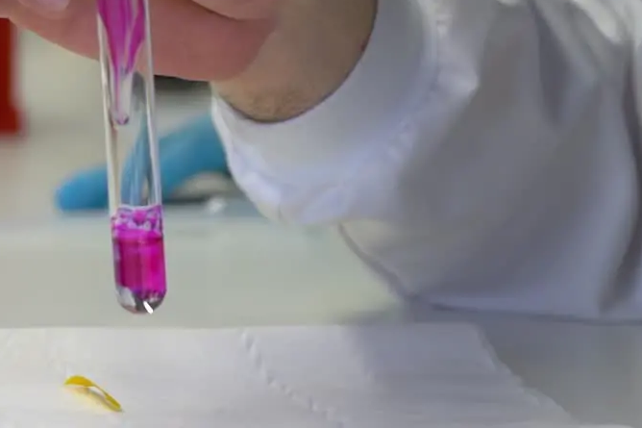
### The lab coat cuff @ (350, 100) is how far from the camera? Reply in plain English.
It's 90.0 centimetres away.

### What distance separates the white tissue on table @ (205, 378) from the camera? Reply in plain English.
Somewhere near 84.3 centimetres.

